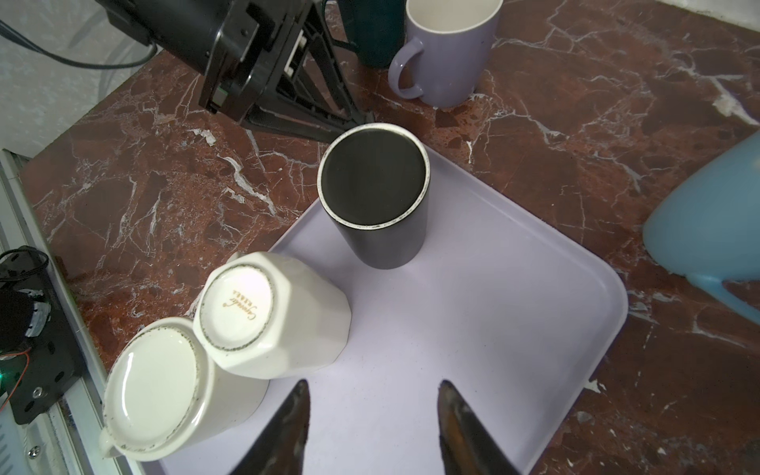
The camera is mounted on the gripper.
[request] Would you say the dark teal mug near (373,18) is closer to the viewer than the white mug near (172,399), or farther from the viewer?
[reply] farther
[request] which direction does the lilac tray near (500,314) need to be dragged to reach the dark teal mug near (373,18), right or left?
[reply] left
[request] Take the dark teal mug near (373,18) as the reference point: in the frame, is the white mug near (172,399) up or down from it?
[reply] down
